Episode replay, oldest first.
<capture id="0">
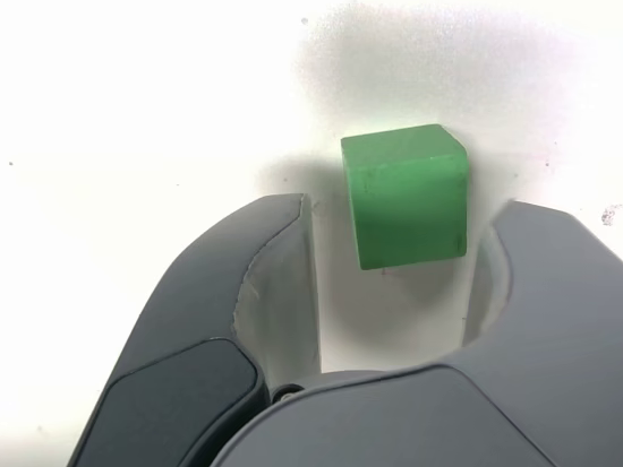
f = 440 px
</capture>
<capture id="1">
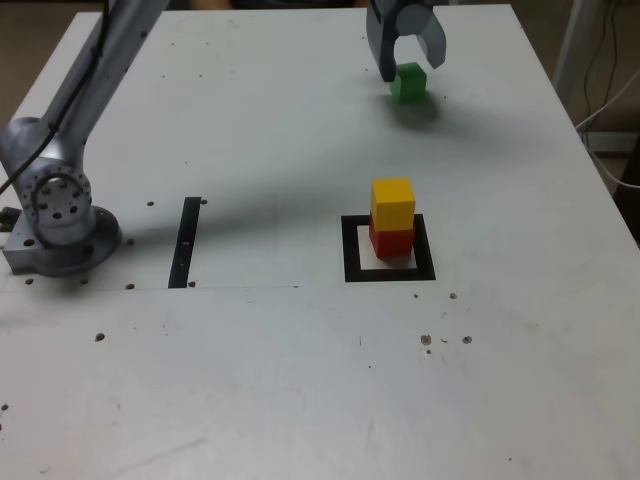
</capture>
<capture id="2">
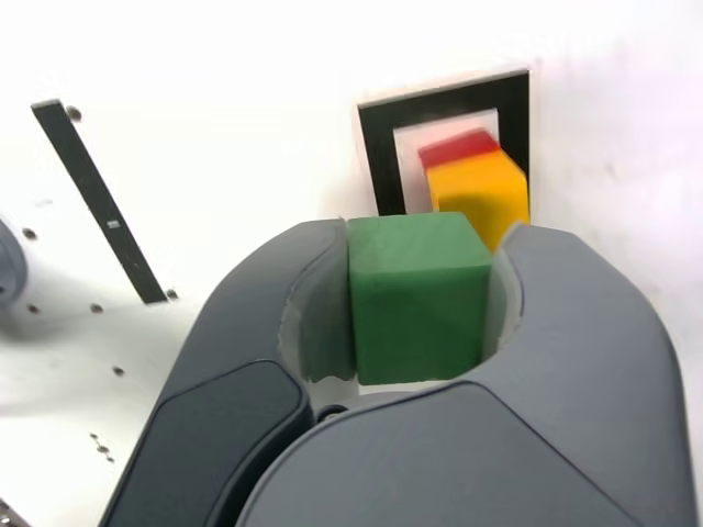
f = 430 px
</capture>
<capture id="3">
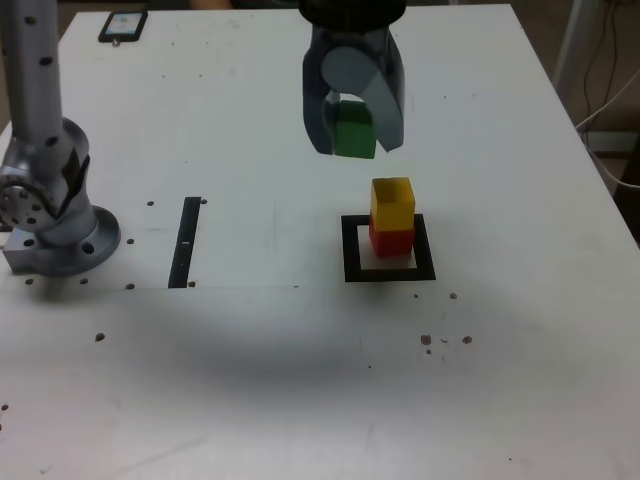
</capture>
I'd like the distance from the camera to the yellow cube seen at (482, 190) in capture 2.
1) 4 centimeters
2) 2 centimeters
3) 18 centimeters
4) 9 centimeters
3) 18 centimeters

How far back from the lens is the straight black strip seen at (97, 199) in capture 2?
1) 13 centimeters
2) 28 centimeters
2) 28 centimeters

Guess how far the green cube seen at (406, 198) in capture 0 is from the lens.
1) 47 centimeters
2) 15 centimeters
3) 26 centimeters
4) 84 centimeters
2) 15 centimeters

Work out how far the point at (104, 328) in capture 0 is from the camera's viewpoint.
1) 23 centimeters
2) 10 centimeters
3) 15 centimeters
1) 23 centimeters

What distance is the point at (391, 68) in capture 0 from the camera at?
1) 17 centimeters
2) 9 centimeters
1) 17 centimeters

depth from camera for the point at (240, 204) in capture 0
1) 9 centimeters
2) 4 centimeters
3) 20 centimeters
3) 20 centimeters

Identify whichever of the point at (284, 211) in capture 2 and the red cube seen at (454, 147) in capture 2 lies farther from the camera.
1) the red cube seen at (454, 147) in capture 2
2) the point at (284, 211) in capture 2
2) the point at (284, 211) in capture 2

